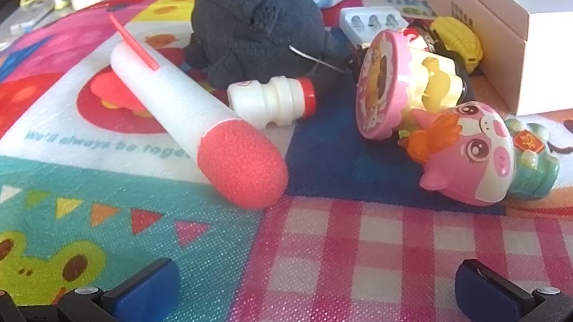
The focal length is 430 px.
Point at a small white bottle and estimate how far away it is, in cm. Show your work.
Pixel: (273, 101)
Endpoints: (269, 81), (275, 125)
Size in pixels = sqrt((275 - 269)**2 + (125 - 81)**2) = 44 px
True size ~ 2.4 cm
Distance from the camera = focal length * true size / size in pixels = 430 * 2.4 / 44 = 23.5 cm
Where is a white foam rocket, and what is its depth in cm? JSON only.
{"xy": [194, 120], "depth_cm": 18.9}
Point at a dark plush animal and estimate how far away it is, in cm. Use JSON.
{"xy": [259, 24], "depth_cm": 24.0}
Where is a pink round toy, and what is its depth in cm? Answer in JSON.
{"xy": [402, 83], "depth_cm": 19.0}
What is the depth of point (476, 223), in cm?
17.7
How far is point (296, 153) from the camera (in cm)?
21.6
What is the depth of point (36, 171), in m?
0.203
